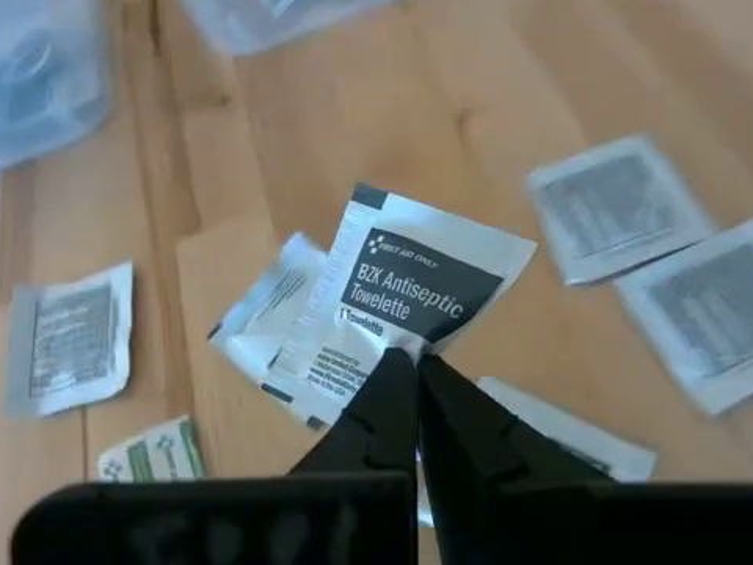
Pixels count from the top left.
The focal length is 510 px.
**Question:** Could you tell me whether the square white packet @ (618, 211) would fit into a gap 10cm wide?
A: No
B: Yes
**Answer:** B

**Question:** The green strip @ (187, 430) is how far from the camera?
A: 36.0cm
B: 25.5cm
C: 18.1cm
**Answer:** C

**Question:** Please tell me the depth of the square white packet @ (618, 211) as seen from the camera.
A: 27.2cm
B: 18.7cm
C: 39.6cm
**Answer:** B

